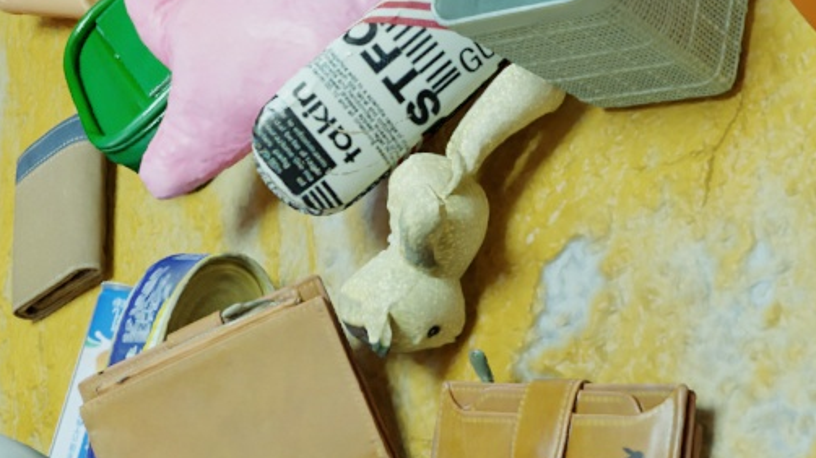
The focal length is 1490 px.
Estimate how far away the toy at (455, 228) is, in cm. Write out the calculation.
Opposite edges: (514, 65), (379, 356)
True size ~ 14.9 cm
Size in the image = sqrt((514 - 379)**2 + (356 - 65)**2) = 321 px
Distance from the camera = focal length * true size / size in the image = 1490 * 14.9 / 321 = 69.2 cm
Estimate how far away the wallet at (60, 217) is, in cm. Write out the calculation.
Opposite edges: (64, 119), (55, 310)
True size ~ 12.2 cm
Size in the image = sqrt((64 - 55)**2 + (310 - 119)**2) = 191 px
Distance from the camera = focal length * true size / size in the image = 1490 * 12.2 / 191 = 95.2 cm
